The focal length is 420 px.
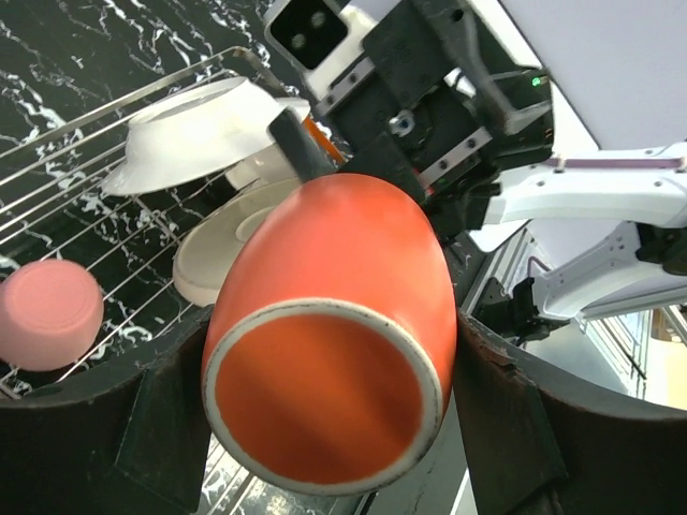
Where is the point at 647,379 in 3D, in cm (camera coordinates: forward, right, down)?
(106.8, 78.1, 30.4)

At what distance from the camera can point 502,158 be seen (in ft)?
1.037

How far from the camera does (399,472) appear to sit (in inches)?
4.14

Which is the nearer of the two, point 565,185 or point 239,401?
point 239,401

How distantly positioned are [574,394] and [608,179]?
0.344 metres

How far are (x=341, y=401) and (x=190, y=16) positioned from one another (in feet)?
2.142

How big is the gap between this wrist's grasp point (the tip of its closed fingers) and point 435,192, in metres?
0.141

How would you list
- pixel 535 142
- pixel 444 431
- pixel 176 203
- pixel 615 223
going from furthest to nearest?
pixel 615 223, pixel 444 431, pixel 176 203, pixel 535 142

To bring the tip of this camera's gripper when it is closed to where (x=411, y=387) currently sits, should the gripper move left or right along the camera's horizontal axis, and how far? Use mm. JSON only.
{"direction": "right", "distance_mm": 17}

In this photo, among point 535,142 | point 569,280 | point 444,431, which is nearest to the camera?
point 535,142

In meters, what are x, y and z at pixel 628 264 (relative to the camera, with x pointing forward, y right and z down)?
(0.461, 0.315, 0.003)

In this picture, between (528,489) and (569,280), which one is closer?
(528,489)

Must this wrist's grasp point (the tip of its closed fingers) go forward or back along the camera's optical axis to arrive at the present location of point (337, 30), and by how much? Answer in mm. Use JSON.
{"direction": "forward", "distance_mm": 114}

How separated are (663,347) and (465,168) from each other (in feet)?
4.869

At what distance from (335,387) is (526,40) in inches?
32.43

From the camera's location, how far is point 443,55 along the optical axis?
23.1 centimetres

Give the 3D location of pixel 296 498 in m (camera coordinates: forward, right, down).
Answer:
(0.461, -0.054, 0.263)

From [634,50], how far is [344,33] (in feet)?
2.131

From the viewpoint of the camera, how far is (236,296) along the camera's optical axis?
3.97 inches

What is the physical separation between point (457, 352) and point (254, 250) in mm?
68

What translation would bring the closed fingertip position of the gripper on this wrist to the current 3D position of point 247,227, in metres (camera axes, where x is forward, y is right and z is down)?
(0.262, -0.094, -0.052)

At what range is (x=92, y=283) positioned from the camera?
292 millimetres

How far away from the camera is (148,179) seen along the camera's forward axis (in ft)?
1.092

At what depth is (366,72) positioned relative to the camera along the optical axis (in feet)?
0.838

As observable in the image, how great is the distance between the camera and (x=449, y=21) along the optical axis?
20.6 cm

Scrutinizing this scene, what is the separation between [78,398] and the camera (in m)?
0.065

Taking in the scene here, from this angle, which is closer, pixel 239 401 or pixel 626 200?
pixel 239 401
